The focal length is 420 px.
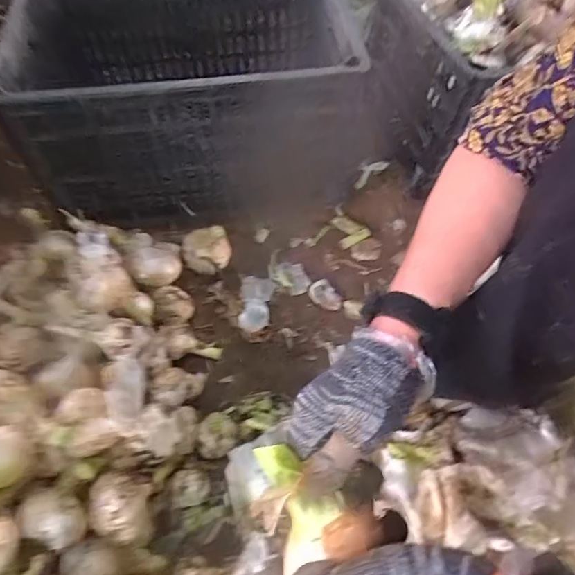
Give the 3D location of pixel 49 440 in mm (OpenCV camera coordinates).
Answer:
(-201, 130, 345)

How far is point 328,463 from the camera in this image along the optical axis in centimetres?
27.5

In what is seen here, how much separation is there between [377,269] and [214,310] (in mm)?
242

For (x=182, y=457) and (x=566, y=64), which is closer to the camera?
(x=566, y=64)

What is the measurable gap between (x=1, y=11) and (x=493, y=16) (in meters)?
0.928

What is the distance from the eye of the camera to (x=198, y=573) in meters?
0.381

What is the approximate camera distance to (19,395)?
37.7 cm

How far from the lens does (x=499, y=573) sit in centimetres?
23.6

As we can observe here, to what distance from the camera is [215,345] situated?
54.2cm

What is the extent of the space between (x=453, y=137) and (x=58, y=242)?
0.551m

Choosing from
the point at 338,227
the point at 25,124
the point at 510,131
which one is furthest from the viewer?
the point at 338,227

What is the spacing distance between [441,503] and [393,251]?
0.352m

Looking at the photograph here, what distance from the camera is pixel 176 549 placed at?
0.422 meters

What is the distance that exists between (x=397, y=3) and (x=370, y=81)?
0.426ft

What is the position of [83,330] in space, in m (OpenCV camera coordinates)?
(-0.214, 0.046, 0.431)

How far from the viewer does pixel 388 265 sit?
2.043 ft

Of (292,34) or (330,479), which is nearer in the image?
(330,479)

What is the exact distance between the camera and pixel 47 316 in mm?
461

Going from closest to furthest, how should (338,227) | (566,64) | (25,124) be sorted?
1. (566,64)
2. (25,124)
3. (338,227)

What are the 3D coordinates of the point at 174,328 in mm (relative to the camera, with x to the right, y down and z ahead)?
(-136, 49, 498)

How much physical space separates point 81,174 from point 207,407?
347mm

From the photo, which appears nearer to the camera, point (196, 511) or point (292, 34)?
point (196, 511)

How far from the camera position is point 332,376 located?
29.4cm
